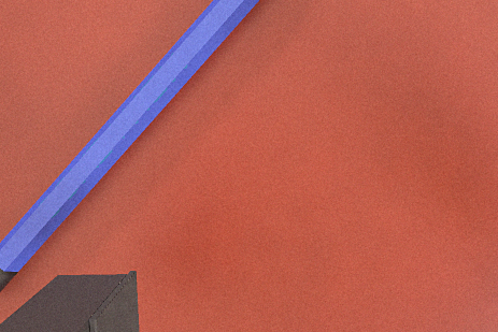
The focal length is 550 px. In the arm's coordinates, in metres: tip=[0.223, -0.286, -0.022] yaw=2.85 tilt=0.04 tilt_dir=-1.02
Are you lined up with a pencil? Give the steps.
Pencil: at (131, 118)
Spot straight below the gripper: (351, 275)
Error right in the picture ≈ -0.051 m
Error up in the picture ≈ 0.040 m
Picture right, in the arm's axes = (cos(yaw), sin(yaw)) = (cos(2.85), sin(2.85)) = (-0.958, 0.287)
Picture up, in the arm's axes = (-sin(yaw), cos(yaw)) = (-0.287, -0.958)
Move = error right · picture right + error up · picture up = -0.051 · (-0.958, 0.287) + 0.040 · (-0.287, -0.958) = (0.037, -0.053) m
New position = tip + move = (0.223, -0.286) + (0.037, -0.053) = (0.260, -0.339) m
Distance to move = √(0.037² + (-0.053)²) = 0.065 m
Lined up (within 0.02 m)? 0.065 ≥ 0.02, so no
